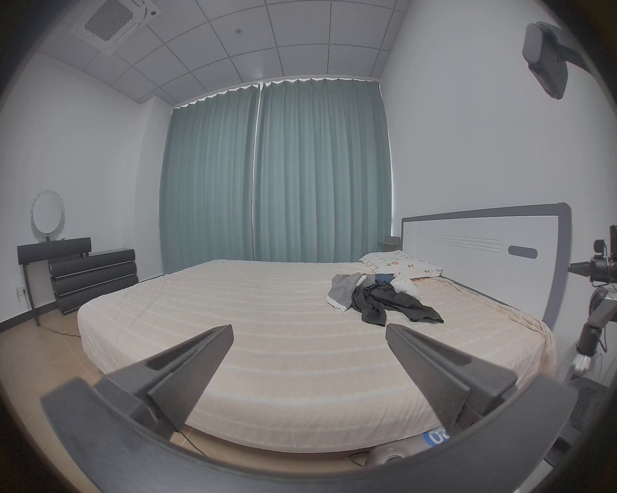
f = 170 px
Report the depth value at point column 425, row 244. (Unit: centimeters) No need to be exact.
Approximately 116 centimeters.
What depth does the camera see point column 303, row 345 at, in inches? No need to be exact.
The camera is 18 inches from point column 303, row 345.
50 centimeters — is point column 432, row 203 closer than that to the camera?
No.
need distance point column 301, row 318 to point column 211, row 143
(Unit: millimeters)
Straight line: 2522 millimeters.
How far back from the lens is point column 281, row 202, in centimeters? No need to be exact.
196 centimeters or so.
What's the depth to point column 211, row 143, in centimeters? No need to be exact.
It's about 191 centimeters away.
